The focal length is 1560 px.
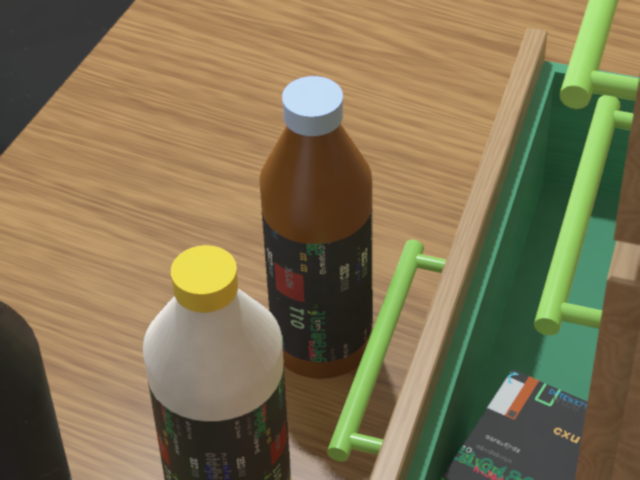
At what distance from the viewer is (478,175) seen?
82.0cm

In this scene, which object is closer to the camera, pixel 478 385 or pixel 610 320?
pixel 610 320

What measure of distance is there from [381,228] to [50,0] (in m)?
1.637

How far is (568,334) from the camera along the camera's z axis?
0.888 metres

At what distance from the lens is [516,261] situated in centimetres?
91.5

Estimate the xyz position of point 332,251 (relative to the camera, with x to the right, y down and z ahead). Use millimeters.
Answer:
(7, 6, 813)

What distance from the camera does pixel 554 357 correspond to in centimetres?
87.7

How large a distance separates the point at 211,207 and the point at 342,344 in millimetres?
162

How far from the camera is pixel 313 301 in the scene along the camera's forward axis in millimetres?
840

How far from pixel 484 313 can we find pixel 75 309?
259 millimetres

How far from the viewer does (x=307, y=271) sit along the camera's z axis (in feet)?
2.702

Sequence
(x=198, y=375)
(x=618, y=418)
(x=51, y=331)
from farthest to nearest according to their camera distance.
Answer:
(x=51, y=331) → (x=198, y=375) → (x=618, y=418)

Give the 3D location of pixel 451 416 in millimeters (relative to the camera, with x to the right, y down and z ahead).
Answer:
(64, 86, 765)

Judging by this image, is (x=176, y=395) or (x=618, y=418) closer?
(x=618, y=418)

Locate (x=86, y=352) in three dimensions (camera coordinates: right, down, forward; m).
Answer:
(-0.136, 0.065, 0.906)

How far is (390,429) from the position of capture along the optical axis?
27.86 inches

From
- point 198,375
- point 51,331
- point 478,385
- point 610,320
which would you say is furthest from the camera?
point 51,331

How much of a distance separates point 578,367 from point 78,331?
29.0 centimetres

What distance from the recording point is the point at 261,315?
74.3 cm

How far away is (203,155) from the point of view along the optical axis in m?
1.019

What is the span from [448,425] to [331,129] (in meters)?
0.156

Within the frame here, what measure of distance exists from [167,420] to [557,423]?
7.47 inches
